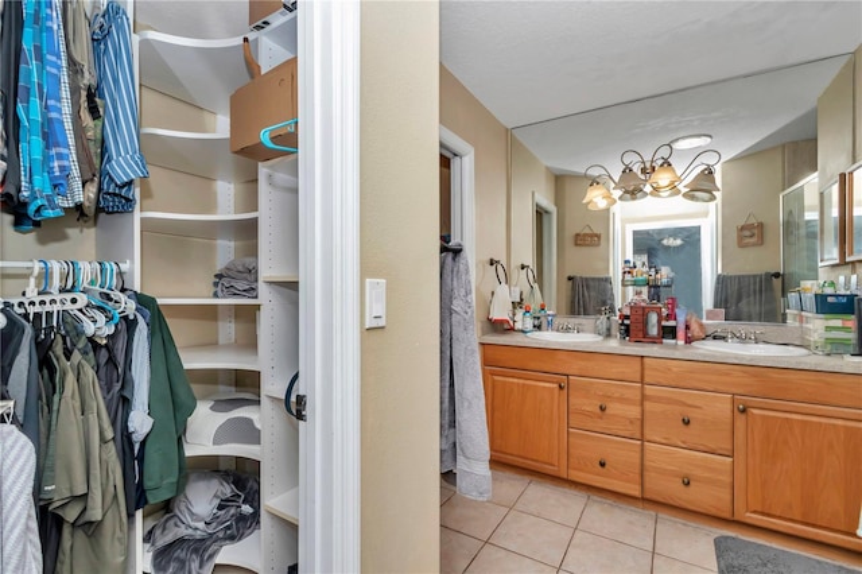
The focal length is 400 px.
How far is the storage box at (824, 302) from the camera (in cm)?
182.5
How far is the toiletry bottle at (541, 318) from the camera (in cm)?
285.5
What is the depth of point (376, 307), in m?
0.954
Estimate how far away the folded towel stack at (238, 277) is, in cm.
184.5
